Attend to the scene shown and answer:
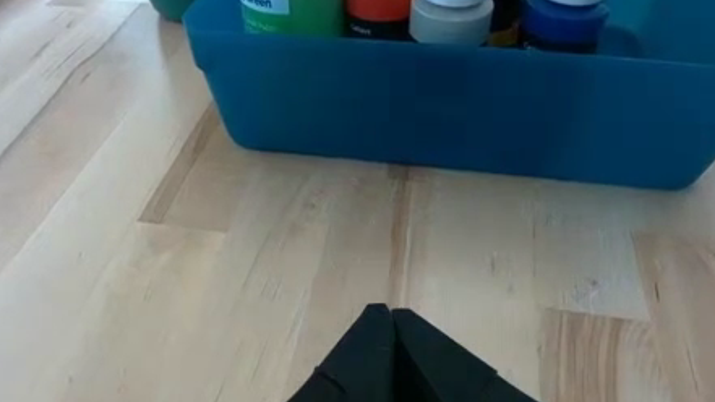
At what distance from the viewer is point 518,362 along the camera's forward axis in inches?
7.40

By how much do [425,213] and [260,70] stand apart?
0.320 ft

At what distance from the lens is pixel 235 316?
0.664 feet

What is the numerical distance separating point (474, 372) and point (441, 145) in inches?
7.29

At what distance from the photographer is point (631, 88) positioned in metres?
0.212

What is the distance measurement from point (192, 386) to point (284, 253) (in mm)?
68

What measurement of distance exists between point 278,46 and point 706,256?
0.202m

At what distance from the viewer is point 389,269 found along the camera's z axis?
21.9cm

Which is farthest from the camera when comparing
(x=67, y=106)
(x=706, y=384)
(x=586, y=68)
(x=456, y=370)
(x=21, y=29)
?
(x=21, y=29)

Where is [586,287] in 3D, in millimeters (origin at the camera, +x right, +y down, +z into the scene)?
(92, 35, 213)

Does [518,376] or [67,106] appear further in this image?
[67,106]

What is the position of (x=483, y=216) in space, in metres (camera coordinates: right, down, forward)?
(0.058, 0.007, 0.242)

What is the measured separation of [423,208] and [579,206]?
0.072m

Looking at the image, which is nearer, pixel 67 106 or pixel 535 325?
pixel 535 325

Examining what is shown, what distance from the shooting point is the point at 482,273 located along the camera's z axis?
0.715ft

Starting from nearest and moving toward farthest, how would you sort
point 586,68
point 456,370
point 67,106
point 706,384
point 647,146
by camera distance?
point 456,370, point 706,384, point 586,68, point 647,146, point 67,106

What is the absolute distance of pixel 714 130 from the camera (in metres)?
0.222

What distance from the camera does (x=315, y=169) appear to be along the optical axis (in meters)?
0.266

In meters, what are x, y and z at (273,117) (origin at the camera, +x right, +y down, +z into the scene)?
(-0.041, -0.040, 0.255)

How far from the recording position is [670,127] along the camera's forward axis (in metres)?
0.224

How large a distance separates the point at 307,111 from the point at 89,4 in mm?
268

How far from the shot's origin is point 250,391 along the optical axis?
7.07 inches
